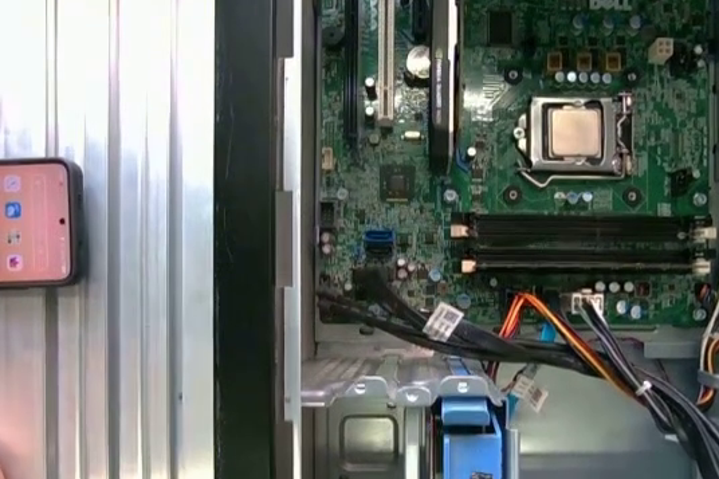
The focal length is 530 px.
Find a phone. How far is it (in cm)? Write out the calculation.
Location: (34, 220)
Edge pixels: (42, 158), (42, 286)
Size in pixels = 286 - 158 = 128 px
Physical size ≈ 7.9 cm
Depth = focal length * physical size / size in pixels = 530 * 7.9 / 128 = 32.7 cm
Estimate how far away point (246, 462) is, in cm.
17.0
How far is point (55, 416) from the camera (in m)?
0.340
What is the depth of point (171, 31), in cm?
34.0
